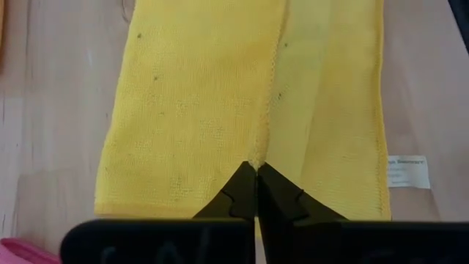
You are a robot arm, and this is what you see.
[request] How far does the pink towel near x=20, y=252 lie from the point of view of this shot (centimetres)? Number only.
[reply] 14.8
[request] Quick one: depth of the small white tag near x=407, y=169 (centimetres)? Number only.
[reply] 15.8
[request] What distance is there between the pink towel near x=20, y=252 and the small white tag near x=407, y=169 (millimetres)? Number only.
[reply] 257
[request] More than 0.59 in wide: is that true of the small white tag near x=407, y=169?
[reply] Yes.
